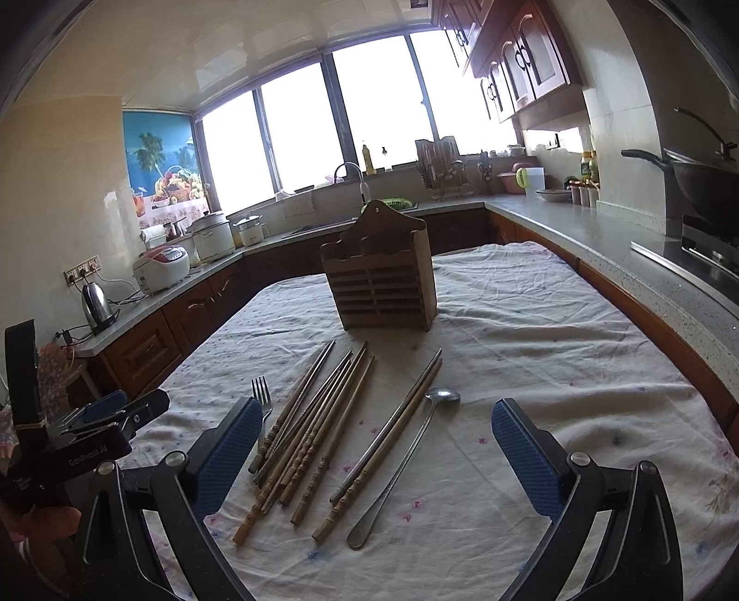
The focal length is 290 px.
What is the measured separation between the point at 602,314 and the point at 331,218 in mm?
1857

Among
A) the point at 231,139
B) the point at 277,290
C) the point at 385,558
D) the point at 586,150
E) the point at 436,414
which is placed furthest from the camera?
the point at 231,139

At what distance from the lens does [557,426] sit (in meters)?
0.192

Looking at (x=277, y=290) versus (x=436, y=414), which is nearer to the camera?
(x=436, y=414)

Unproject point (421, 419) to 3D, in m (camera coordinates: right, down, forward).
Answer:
(0.043, 0.094, 0.249)

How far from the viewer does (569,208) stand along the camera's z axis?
78.6cm

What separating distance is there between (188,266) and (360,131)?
4.953 ft

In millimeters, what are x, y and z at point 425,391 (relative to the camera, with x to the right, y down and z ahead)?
(51, 76, 281)

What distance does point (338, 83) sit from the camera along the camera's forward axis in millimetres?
1611

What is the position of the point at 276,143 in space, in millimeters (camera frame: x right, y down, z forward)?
(-800, -1411, 1903)

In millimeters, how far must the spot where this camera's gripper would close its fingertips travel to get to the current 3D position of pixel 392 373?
196

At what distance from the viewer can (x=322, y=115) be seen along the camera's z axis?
1762 millimetres

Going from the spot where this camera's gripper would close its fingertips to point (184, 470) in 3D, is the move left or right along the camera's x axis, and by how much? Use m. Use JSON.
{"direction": "left", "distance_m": 0.055}

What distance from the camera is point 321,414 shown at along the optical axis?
0.919ft

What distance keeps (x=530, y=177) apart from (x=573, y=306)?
3.638 feet

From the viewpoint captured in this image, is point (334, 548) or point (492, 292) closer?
point (334, 548)

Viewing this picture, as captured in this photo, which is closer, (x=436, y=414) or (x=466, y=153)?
(x=436, y=414)

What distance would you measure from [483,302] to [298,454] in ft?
1.118

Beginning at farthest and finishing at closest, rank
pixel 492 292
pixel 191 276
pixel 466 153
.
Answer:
pixel 466 153
pixel 191 276
pixel 492 292

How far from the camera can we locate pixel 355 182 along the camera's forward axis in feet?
5.807

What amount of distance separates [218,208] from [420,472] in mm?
2701

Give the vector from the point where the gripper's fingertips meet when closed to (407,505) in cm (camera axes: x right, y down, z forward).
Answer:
(2.2, 9.9, 4.3)

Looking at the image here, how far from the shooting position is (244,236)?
1732 millimetres

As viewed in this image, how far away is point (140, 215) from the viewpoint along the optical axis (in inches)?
53.49

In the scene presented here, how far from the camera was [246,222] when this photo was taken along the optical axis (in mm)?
1701

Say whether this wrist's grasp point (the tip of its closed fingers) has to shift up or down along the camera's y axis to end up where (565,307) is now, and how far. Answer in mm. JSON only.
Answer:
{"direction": "up", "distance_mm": 51}

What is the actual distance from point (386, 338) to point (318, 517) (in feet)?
0.855
